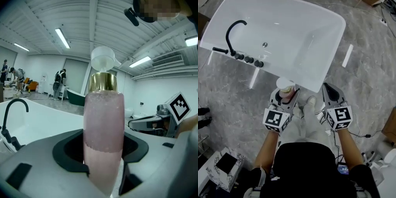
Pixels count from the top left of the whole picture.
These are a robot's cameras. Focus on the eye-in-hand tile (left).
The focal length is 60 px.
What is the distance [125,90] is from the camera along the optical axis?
11.981 ft

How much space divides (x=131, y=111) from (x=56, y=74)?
14.336 feet

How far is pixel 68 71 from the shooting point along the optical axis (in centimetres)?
317.6

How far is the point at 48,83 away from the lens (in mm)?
3016

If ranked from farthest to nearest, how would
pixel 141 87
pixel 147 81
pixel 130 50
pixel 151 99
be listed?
pixel 141 87
pixel 147 81
pixel 151 99
pixel 130 50

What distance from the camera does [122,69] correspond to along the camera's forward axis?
3203 mm

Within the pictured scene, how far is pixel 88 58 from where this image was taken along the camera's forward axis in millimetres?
2975

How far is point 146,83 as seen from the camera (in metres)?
2.727

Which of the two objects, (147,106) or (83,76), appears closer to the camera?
(147,106)

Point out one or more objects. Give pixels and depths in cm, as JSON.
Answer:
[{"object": "pink pump bottle", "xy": [104, 131], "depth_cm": 6.9}]

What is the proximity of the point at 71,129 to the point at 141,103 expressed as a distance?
3.383 meters

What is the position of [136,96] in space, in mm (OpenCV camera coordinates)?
(2383, -188, 3349)

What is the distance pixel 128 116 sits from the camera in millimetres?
3135

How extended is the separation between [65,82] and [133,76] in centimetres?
443.4

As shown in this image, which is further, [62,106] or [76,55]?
[76,55]

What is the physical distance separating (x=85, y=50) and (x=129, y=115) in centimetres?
428.5

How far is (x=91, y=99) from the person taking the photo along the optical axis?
0.254 feet

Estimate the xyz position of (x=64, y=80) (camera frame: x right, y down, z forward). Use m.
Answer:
(-2.142, -1.139, 3.234)
